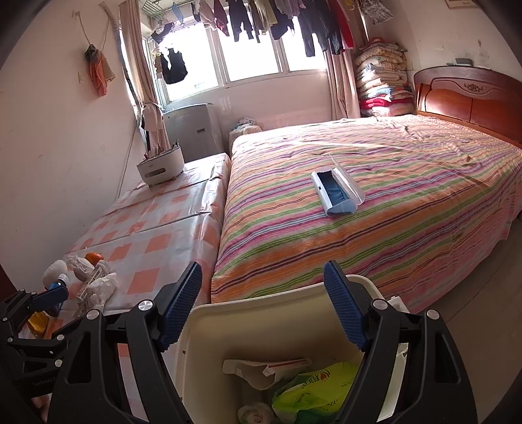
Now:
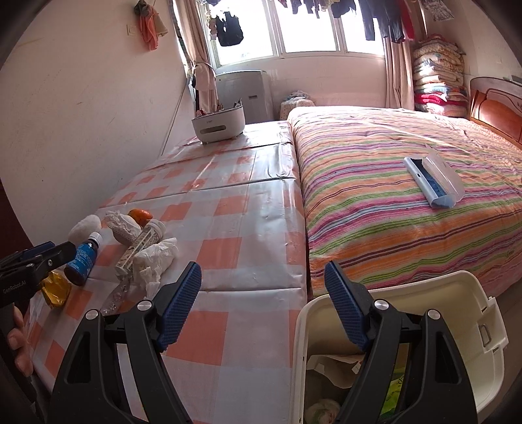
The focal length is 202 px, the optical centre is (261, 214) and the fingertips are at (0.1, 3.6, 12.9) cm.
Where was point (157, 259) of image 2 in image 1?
[101, 288]
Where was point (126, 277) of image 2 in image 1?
[82, 303]
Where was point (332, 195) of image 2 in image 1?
[236, 223]
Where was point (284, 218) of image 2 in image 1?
[191, 249]
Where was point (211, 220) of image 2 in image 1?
[142, 257]
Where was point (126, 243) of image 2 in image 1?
[83, 279]
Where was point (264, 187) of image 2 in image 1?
[183, 224]
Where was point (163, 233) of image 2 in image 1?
[109, 270]
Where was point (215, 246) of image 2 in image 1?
[142, 276]
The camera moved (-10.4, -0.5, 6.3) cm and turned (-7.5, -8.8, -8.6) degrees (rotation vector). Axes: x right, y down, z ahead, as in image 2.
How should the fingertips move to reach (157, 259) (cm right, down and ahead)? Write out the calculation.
Match in image 1: (101, 288)
Lens distortion: too large to triangulate
Depth ≈ 21.1 cm
Right of the camera ≈ -12.3 cm
Down from the camera ≈ 5.4 cm
From the fingertips = (right, down, depth) − fingertips = (-12.3, 5.4, 21.1) − (0.1, 3.6, 12.9) = (-12.4, 1.8, 8.2) cm
Between the fingers? no
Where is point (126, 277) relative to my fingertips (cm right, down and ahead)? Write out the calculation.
Match in image 1: (82, 303)
Lens distortion: too large to triangulate
Depth ≈ 20.4 cm
Right of the camera ≈ -17.2 cm
Down from the camera ≈ 8.0 cm
From the fingertips = (right, down, depth) − fingertips = (-17.2, 8.0, 20.4) − (0.1, 3.6, 12.9) = (-17.3, 4.4, 7.5) cm
Between the fingers? no
